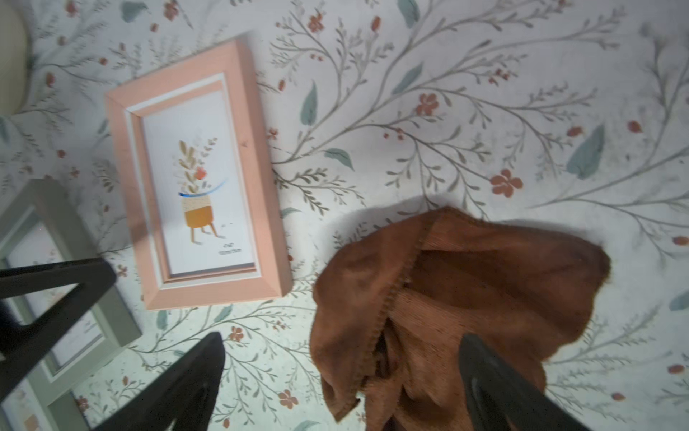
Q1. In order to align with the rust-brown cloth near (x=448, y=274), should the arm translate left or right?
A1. Right

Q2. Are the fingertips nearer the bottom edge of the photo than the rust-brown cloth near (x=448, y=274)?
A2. Yes

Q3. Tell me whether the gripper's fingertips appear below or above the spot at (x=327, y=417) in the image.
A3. Above

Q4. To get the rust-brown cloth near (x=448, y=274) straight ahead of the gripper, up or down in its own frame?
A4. Down

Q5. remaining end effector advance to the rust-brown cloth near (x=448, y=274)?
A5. 6.8cm

